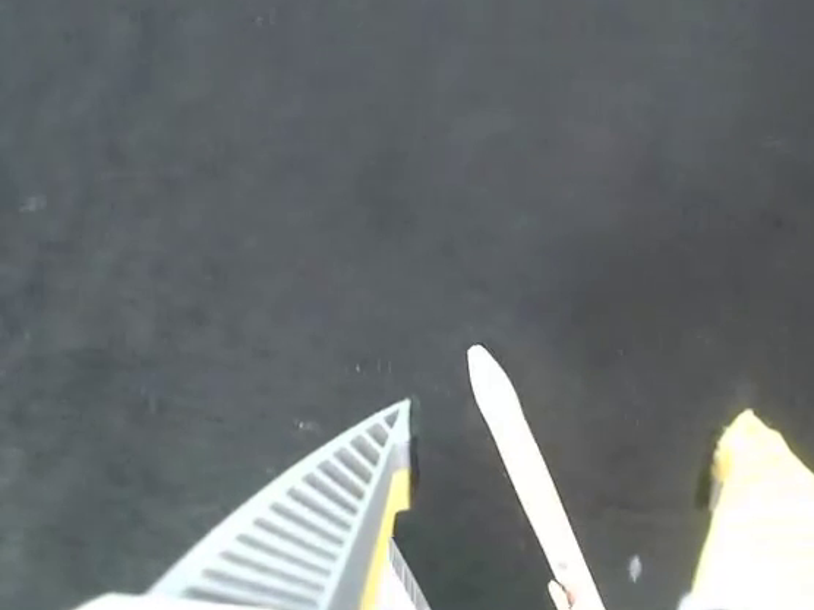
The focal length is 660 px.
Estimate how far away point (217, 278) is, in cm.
18.9
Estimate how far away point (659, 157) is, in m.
0.196
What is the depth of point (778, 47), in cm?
19.1
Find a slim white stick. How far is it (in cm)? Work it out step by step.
Position in the image: (516, 471)
Endpoints: (518, 497), (553, 483)
Apparent size = sqrt((553 - 518)^2 + (497 - 483)^2) = 38 px
Physical size ≈ 1.3 cm
Distance from the camera = focal length * physical size / apparent size = 660 * 1.3 / 38 = 22.6 cm
